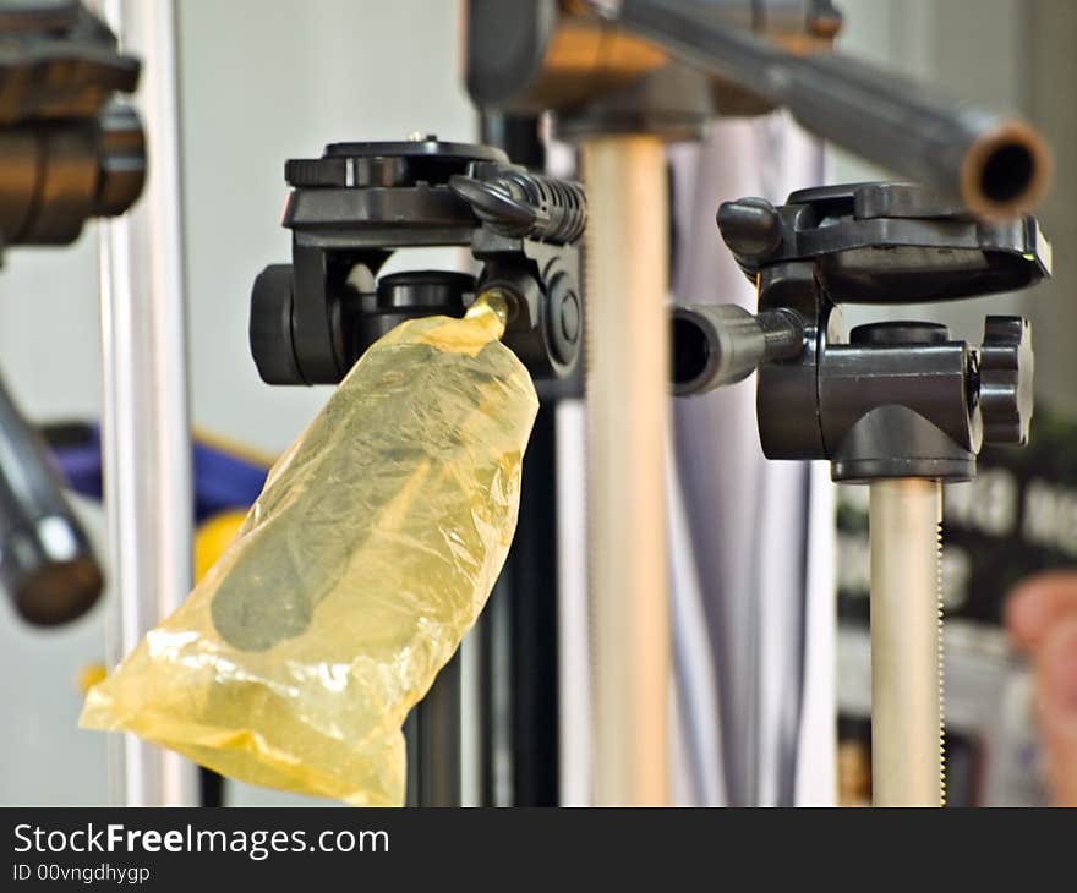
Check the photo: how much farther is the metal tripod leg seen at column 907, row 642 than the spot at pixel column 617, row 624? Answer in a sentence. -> The depth gap between the spot at pixel column 617, row 624 and the farther metal tripod leg seen at column 907, row 642 is 9.6 inches.
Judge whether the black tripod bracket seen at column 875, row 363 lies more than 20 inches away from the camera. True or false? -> True
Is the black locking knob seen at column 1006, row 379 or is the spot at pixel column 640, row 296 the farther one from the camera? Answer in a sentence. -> Of the black locking knob seen at column 1006, row 379 and the spot at pixel column 640, row 296, the more remote from the camera is the black locking knob seen at column 1006, row 379.
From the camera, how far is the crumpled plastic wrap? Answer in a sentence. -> The crumpled plastic wrap lies at roughly 29.1 inches from the camera.
